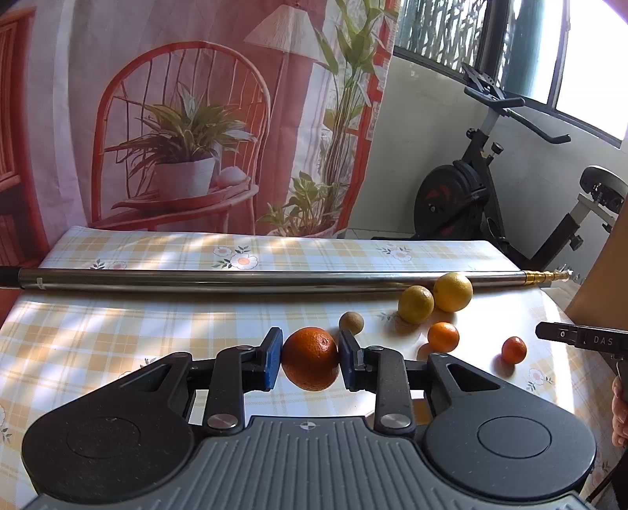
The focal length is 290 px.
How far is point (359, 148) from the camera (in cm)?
96.7
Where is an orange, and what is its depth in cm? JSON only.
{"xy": [310, 359], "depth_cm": 12.9}
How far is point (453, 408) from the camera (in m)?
0.06
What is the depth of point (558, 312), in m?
0.43
